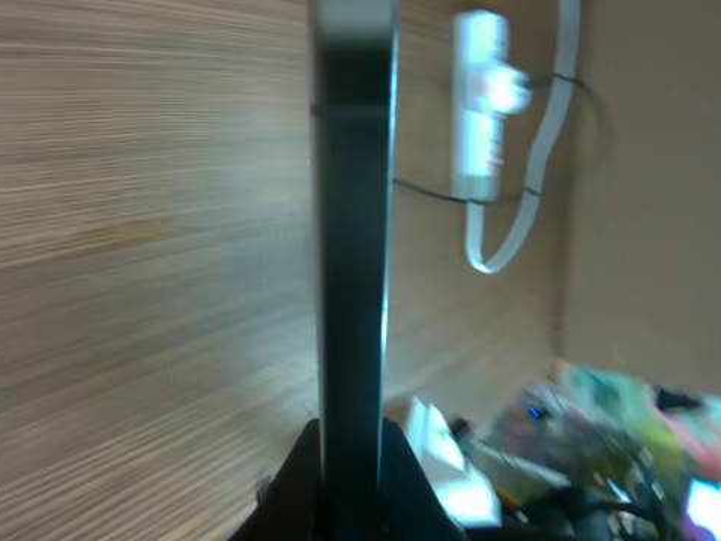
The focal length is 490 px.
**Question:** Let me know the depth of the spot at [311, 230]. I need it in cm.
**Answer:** Its depth is about 41.1 cm.

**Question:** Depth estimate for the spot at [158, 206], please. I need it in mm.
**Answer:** Estimated at 309 mm.

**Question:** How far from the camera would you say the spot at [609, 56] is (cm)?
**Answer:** Somewhere near 78.8 cm.

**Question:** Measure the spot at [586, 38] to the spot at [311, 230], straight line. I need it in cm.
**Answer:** It comes to 67.1 cm.

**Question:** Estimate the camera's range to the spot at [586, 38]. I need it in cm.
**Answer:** Roughly 80.5 cm.

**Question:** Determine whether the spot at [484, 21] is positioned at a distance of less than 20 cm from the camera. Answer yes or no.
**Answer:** No

